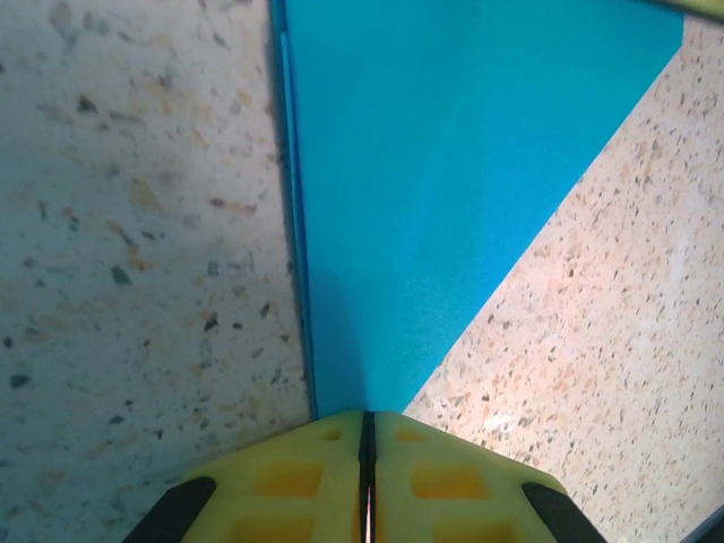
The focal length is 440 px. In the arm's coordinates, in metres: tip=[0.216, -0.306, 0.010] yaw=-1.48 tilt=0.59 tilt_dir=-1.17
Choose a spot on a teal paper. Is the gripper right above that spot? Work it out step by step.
Teal paper: at (446, 121)
Spot straight below the gripper: (363, 428)
Offset right in the image: about 0.021 m
Offset up in the image: about 0.062 m
Image right, in the arm's axes = (cos(yaw), sin(yaw)) = (cos(-1.48), sin(-1.48)) = (0.091, -0.996)
Image up, in the arm's axes = (-sin(yaw), cos(yaw)) = (0.996, 0.091)
Move = offset right * image right + offset up * image up = 0.021 * (0.091, -0.996) + 0.062 * (0.996, 0.091) = (0.064, -0.015) m
New position = tip + move = (0.216, -0.306) + (0.064, -0.015) = (0.280, -0.321) m
Length of the move = sqrt(0.064^2 + (-0.015)^2) = 0.066 m
Lined up (within 0.02 m)? 0.066 >= 0.02, so no
